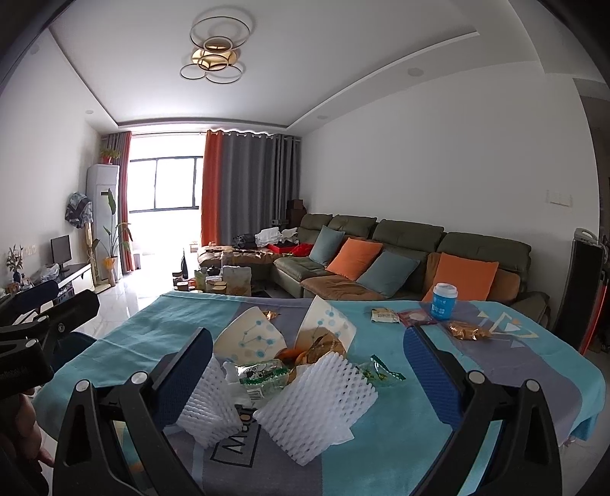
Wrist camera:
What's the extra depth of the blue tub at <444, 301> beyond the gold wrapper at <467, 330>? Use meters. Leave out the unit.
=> 0.08
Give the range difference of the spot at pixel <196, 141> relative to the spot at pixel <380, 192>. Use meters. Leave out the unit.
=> 1.03
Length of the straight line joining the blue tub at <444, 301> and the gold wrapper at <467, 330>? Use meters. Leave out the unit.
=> 0.09
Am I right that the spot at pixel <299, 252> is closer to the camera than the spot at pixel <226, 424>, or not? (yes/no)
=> No
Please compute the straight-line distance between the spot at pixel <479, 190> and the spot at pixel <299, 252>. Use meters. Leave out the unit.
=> 2.01
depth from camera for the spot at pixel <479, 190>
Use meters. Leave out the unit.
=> 1.34
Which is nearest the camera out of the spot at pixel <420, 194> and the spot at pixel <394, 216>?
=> spot at pixel <420, 194>
